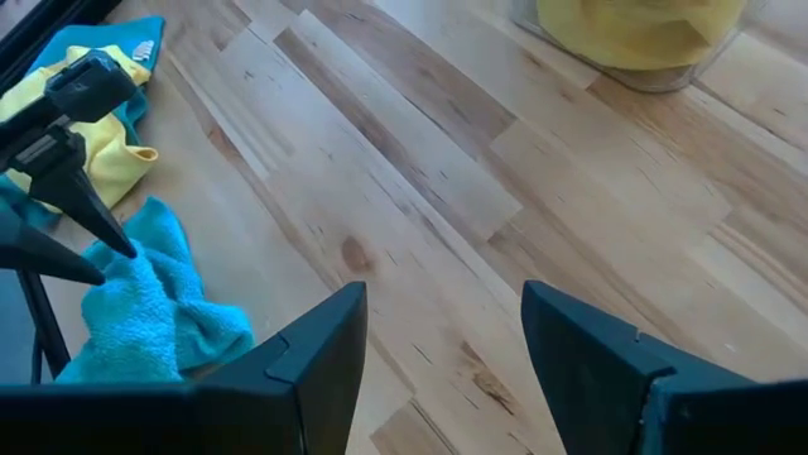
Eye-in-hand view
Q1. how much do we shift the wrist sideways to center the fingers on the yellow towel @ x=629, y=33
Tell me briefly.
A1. Should be 5.2 in to the right.

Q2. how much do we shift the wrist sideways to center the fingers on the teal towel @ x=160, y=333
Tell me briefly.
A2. Should be 6.8 in to the left.

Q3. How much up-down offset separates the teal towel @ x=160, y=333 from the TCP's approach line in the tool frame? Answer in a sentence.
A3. Jog 3.9 in down.

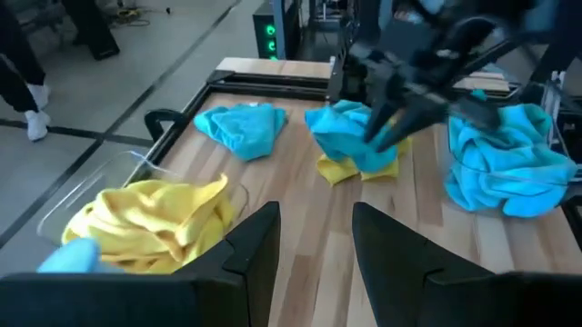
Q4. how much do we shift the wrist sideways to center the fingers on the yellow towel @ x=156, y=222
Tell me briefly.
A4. Should be 7.1 in to the left.

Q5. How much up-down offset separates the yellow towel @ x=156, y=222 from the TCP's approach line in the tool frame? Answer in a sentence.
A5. Jog 5.4 in down.

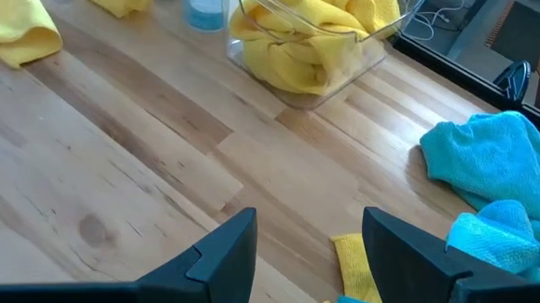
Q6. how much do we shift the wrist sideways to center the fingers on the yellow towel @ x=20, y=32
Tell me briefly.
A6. Should be 11.1 in to the left.

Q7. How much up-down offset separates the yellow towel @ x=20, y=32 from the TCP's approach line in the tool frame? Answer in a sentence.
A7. Jog 3.1 in up.

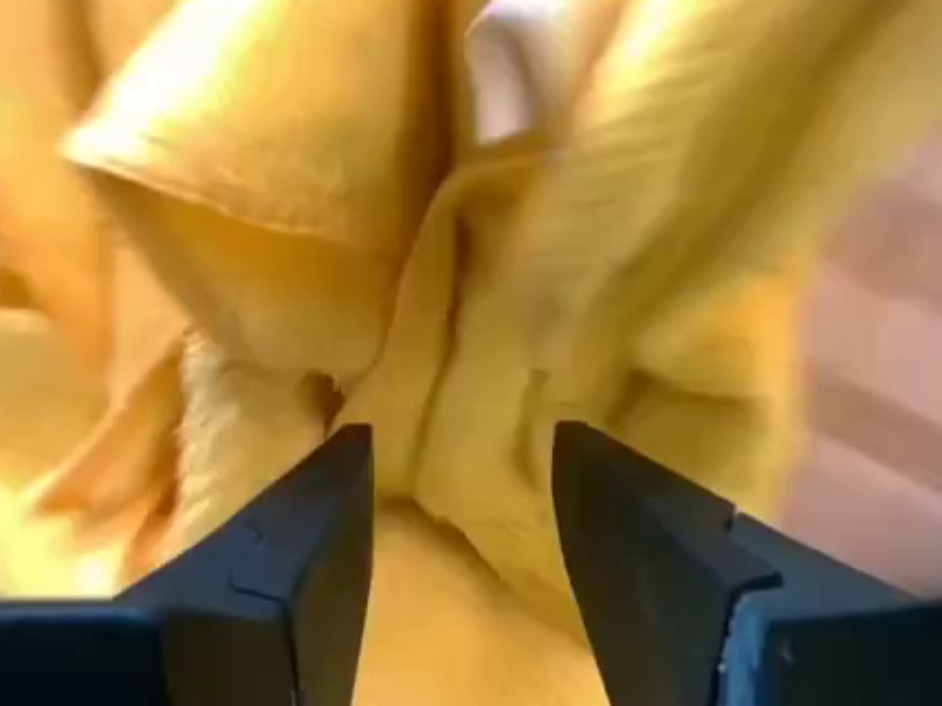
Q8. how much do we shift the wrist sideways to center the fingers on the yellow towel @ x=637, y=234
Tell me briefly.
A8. Should be 1.0 in to the right.

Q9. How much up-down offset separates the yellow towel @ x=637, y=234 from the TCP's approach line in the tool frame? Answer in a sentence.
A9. Jog 1.2 in up.

